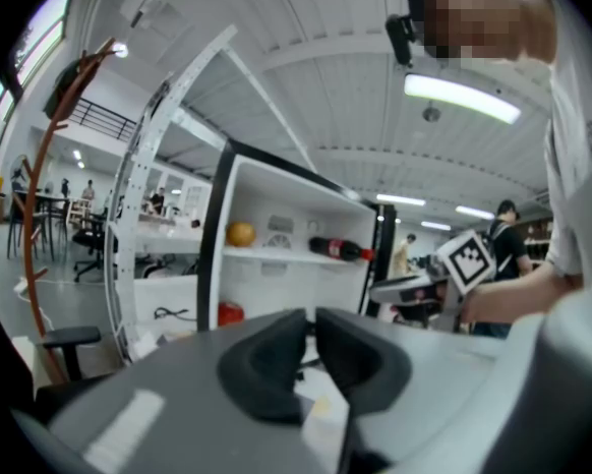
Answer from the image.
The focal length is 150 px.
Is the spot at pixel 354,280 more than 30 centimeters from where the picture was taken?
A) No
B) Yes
B) Yes
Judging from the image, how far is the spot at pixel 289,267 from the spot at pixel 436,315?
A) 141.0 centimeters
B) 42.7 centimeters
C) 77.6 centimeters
B) 42.7 centimeters
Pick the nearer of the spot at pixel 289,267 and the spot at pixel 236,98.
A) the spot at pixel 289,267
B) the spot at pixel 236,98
A) the spot at pixel 289,267
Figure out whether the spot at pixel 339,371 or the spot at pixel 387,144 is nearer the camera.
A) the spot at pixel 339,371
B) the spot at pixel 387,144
A) the spot at pixel 339,371
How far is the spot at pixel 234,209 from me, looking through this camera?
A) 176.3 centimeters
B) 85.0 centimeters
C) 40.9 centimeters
C) 40.9 centimeters
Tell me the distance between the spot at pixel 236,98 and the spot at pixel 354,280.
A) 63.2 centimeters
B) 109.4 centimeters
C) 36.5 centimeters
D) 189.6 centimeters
B) 109.4 centimeters
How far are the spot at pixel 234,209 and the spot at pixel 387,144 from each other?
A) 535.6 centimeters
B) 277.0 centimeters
B) 277.0 centimeters
